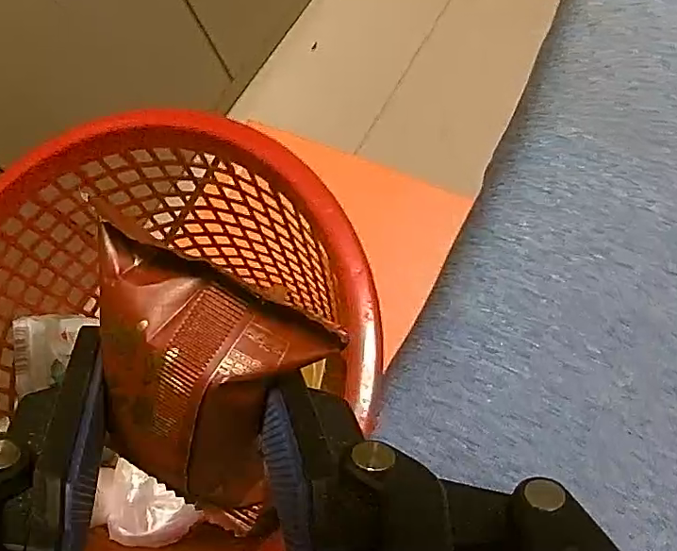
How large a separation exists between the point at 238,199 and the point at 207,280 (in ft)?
0.468

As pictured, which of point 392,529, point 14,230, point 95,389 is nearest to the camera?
point 392,529

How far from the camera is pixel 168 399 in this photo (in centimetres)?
9.9

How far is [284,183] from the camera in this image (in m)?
0.206

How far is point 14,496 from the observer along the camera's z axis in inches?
2.67

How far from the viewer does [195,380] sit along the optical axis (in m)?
0.098

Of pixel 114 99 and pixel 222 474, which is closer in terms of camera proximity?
pixel 222 474

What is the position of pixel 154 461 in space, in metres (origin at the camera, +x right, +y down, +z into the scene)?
(-0.034, 0.037, 0.106)

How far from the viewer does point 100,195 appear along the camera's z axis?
0.258 m

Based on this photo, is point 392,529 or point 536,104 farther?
point 536,104

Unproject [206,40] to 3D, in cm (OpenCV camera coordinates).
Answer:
(-21.6, -40.6, 92.2)

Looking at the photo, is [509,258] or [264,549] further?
[509,258]

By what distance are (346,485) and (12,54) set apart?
72.4cm

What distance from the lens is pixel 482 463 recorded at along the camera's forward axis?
17.0 centimetres

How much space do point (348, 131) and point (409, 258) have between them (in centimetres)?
73.3

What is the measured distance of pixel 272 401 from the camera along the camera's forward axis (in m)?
0.103

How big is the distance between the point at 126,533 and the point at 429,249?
24.1cm

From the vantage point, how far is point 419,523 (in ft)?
0.237

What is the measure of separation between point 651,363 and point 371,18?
1.099 metres

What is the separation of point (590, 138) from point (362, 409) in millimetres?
125

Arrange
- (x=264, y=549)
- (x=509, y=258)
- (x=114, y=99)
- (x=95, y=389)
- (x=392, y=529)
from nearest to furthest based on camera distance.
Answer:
(x=392, y=529) < (x=95, y=389) < (x=264, y=549) < (x=509, y=258) < (x=114, y=99)

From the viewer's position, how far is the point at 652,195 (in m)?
0.187

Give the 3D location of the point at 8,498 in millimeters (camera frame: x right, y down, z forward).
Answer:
(-43, 33, 67)
